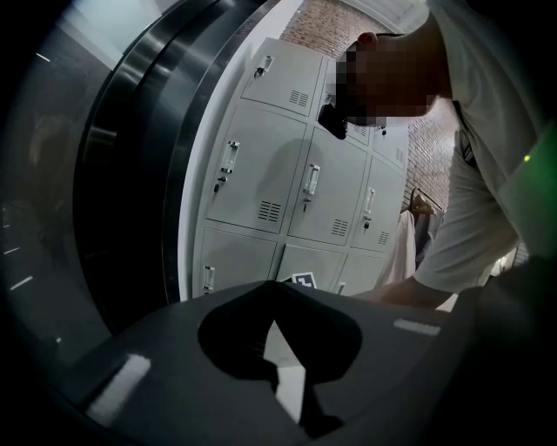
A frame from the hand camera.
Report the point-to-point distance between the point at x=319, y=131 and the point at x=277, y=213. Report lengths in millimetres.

around 411 mm

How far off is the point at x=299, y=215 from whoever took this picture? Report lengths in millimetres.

around 521 mm

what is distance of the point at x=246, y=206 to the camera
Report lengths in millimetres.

around 472 mm

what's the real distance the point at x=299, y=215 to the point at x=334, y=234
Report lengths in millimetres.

around 195 mm

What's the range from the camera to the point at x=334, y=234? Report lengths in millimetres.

around 572 mm

